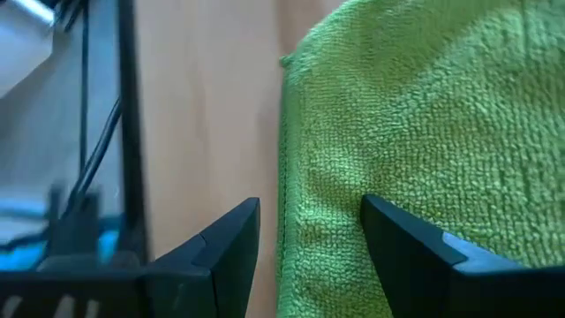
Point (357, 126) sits 4.6 in from the camera.
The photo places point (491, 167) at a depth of 3.8 in.
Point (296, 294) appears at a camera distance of 4.5 in.
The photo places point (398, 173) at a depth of 4.2 in.
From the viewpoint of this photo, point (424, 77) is 4.3 in away.
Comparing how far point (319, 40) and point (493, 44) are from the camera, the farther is point (319, 40).
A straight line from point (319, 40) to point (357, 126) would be 1.7 in long.
